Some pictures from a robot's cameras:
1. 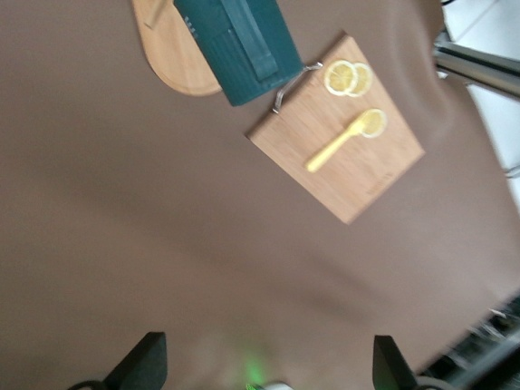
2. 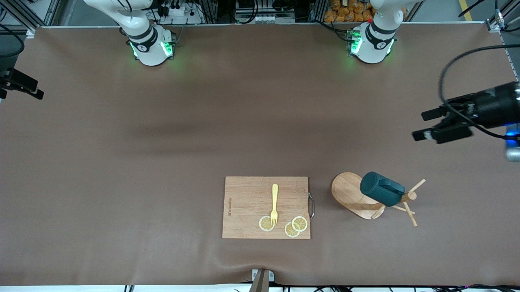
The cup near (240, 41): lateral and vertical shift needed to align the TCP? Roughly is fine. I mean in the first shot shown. It needs 3 centimeters left and 19 centimeters up.
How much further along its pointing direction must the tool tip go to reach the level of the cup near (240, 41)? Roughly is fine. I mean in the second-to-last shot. 12 centimeters more.
